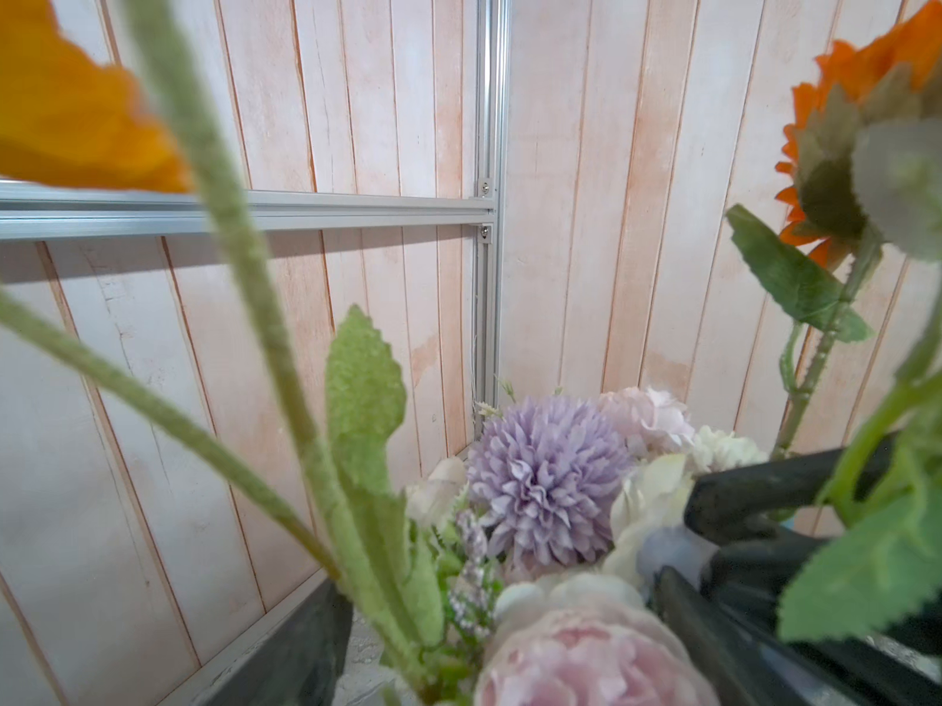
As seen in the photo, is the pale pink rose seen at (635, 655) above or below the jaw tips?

below

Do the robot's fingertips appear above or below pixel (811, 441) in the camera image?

below

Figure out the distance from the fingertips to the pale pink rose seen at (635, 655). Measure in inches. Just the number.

1.3

